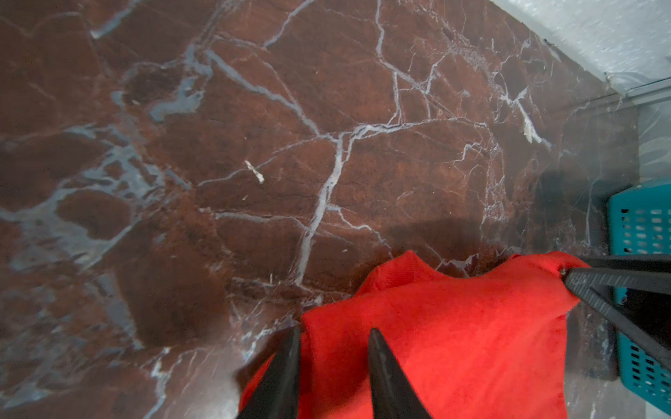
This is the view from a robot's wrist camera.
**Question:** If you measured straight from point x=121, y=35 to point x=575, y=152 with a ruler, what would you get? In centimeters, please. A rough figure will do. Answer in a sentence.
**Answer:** From point x=121, y=35 to point x=575, y=152 it is 45 cm.

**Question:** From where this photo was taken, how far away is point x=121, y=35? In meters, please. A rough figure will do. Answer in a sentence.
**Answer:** Relative to the camera, point x=121, y=35 sits at a depth of 0.09 m.

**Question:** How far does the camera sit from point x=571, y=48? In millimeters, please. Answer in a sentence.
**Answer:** From the lens, point x=571, y=48 is about 346 mm away.

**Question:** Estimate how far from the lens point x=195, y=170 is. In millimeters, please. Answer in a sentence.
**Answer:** In camera coordinates, point x=195, y=170 has a depth of 102 mm.

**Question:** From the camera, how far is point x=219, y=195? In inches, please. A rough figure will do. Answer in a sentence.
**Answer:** In camera coordinates, point x=219, y=195 has a depth of 4 in.

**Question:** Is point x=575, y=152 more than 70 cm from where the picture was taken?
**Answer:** no

